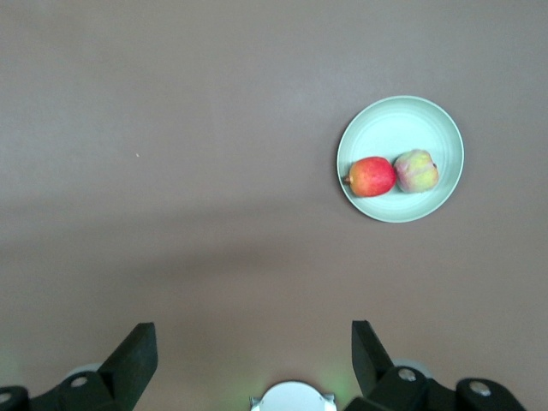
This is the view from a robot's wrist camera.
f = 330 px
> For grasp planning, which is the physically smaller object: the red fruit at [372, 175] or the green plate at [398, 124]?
the red fruit
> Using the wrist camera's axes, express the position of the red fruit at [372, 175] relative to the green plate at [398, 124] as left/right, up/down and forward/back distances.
left 6.1 centimetres, down 9.7 centimetres, back 4.3 centimetres
